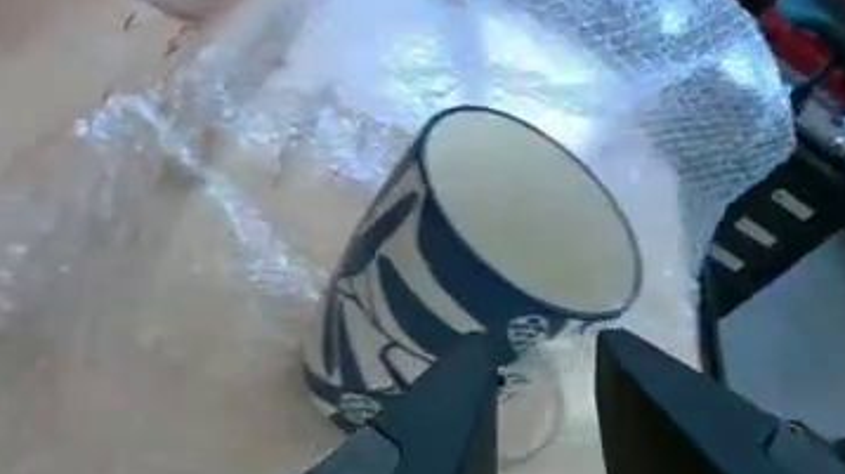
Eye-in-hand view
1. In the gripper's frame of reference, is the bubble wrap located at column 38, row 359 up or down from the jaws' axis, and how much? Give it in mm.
56mm down
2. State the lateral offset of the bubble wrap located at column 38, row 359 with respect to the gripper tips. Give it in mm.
136mm left
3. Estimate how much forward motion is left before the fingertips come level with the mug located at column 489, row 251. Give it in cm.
Around 9.2cm
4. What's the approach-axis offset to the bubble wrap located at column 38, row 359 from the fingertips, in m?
Around 0.105m
